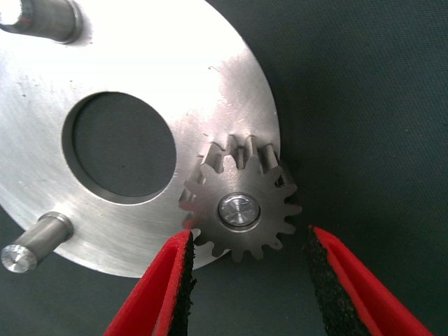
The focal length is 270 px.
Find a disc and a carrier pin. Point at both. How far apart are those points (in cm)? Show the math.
Disc: at (175, 63), depth: about 10.0 cm
Carrier pin: at (239, 209), depth: about 9.2 cm
Difference in the image plane: about 5.8 cm
Depth difference = 10.0 - 9.2 = 0.8 cm
Total distance = sqrt(difference in the image plane^2 + depth difference^2) = sqrt(5.8^2 + 0.8^2) = 5.9 cm
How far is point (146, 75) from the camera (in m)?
0.103
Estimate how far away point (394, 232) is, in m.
0.130
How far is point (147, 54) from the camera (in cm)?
10.0
